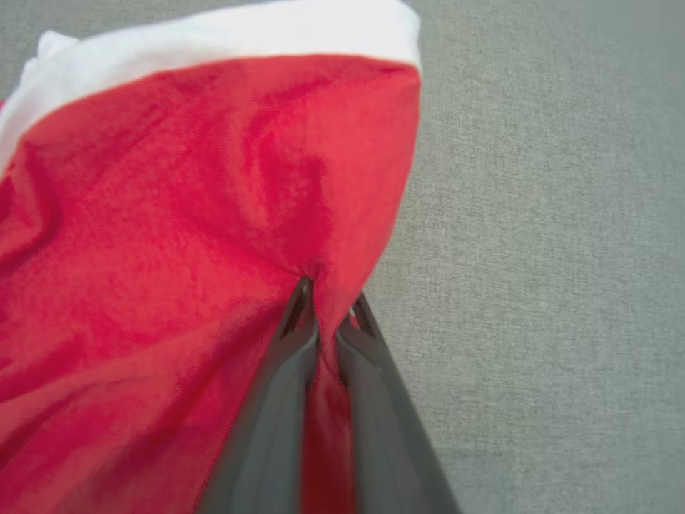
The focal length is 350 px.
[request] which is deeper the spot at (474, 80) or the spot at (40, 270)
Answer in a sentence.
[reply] The spot at (474, 80) sits farther back.
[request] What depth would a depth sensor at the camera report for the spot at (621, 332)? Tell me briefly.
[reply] Roughly 0.18 m.
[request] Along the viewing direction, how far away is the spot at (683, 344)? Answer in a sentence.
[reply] I'd estimate 0.19 m.
